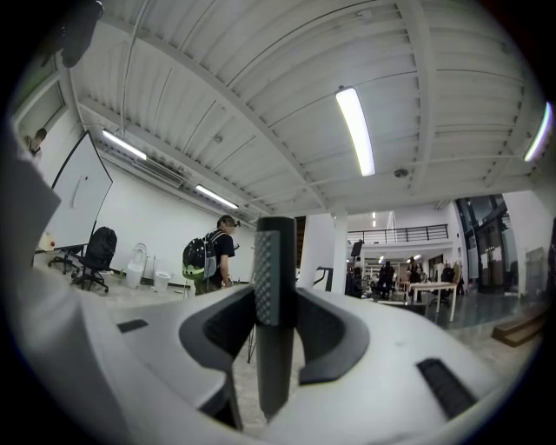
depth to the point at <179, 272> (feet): 10
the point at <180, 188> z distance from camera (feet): 11
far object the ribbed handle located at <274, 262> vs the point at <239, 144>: point at <239, 144>
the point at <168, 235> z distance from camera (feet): 10
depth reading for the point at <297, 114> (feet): 4
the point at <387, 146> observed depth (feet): 4
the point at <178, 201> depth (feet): 11
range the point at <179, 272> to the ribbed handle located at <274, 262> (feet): 15
